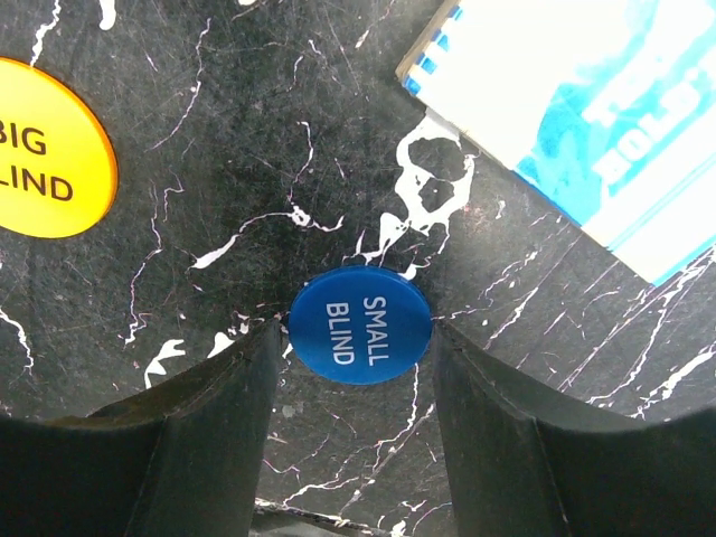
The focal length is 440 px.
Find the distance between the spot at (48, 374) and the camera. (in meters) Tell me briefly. That's 0.166 metres.
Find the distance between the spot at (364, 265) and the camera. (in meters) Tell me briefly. Its depth is about 0.140 metres.
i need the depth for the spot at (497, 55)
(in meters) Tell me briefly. 0.089 metres from the camera.
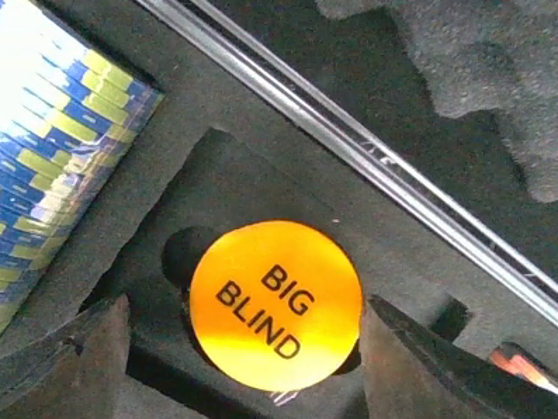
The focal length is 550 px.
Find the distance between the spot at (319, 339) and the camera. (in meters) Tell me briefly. That's 0.150 metres.
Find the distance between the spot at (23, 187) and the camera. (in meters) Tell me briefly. Its depth is about 0.107 metres.
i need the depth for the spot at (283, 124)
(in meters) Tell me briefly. 0.128 metres from the camera.
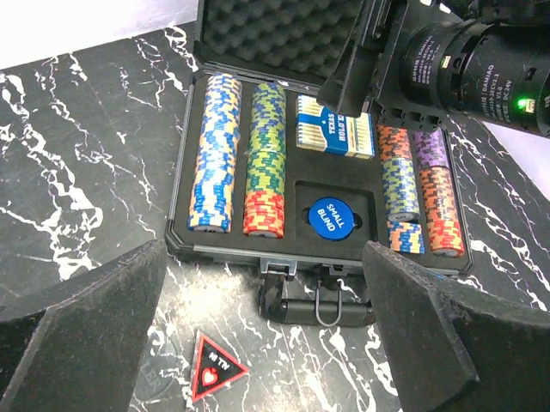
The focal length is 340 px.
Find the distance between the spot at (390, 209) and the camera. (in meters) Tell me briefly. That's 0.363 metres.
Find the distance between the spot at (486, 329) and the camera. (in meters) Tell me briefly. Its depth is about 0.067 metres.
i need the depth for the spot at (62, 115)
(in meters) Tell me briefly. 0.368 metres from the camera.
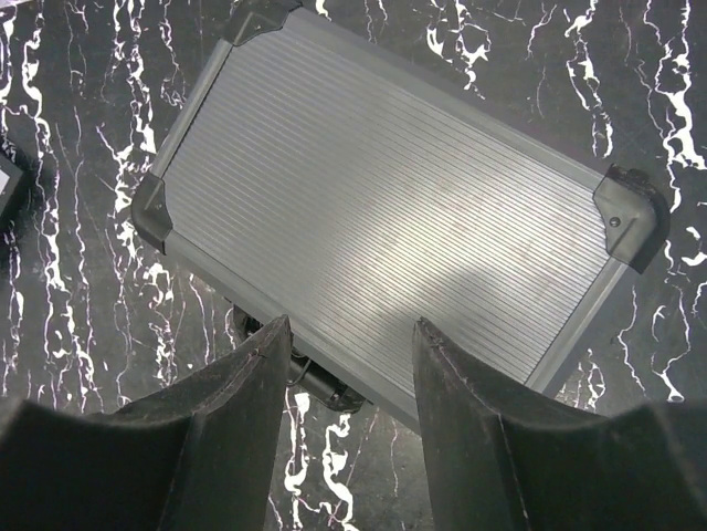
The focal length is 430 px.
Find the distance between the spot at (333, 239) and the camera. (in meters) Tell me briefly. That's 0.293 metres.
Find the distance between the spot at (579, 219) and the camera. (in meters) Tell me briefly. Its depth is about 0.256 metres.
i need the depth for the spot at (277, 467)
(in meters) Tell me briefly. 0.407 metres from the camera.
